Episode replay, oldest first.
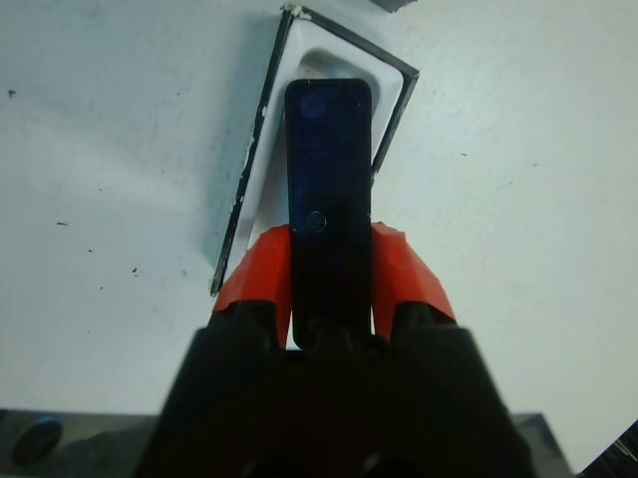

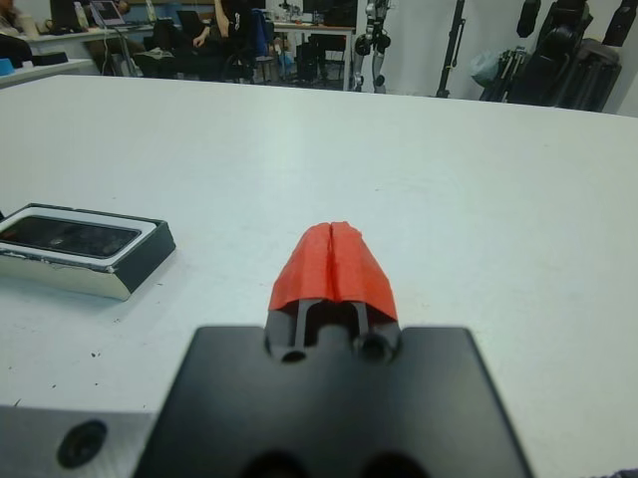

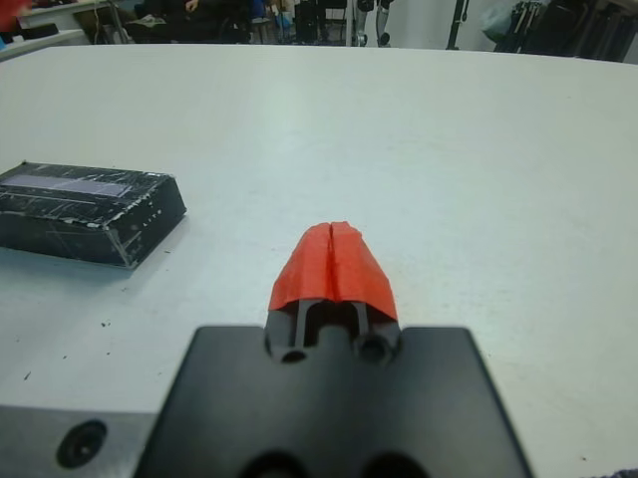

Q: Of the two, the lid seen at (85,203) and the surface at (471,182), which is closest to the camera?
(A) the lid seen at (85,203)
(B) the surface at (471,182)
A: (A)
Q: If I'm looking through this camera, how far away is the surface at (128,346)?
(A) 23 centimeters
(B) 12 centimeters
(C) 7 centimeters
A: (B)
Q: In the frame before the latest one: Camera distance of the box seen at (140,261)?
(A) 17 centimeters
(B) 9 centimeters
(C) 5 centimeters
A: (A)
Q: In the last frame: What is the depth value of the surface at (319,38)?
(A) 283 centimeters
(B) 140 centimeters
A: (A)
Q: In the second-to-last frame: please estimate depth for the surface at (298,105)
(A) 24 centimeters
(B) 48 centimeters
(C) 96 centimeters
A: (B)
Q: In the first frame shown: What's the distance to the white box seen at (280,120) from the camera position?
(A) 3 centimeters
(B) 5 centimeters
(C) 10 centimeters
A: (C)
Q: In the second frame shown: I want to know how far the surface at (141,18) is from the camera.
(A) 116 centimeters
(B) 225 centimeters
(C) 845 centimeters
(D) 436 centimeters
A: (B)
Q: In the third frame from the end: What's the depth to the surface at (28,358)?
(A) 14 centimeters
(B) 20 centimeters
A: (A)
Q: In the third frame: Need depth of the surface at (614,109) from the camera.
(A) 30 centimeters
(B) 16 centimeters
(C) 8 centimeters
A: (A)
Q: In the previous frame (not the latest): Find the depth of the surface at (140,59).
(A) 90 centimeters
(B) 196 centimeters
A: (B)
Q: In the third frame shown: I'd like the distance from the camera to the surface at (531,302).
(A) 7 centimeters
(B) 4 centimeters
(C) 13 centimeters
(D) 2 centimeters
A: (C)
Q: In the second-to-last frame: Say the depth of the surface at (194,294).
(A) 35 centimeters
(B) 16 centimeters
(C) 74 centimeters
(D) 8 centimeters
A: (B)
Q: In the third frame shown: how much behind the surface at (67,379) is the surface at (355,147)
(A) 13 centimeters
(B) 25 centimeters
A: (A)
